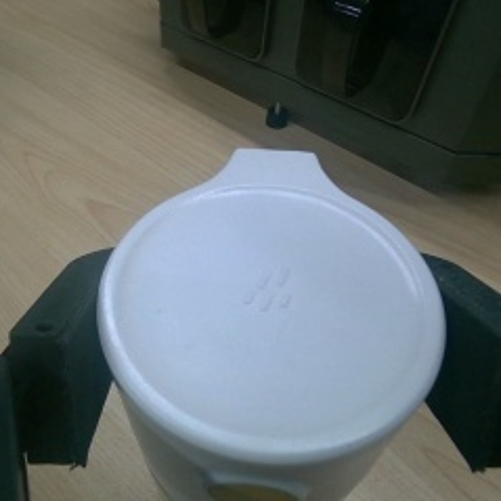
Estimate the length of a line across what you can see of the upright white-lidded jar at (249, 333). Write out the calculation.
True size ≈ 5.8 cm
Opposite edges: (133, 229), (381, 452)
Size in pixels = √((381 - 133)² + (452 - 229)²) = 334 px
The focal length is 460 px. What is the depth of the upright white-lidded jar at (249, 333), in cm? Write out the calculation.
Depth = focal length · true size / size in pixels = 460 · 5.8 / 334 = 8.0 cm
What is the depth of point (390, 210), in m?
0.306
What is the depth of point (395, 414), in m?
0.066
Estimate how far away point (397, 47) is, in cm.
24.2
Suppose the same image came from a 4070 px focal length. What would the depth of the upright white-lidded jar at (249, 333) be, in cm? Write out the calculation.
Depth = focal length · true size / size in pixels = 4070 · 5.8 / 334 = 70.7 cm
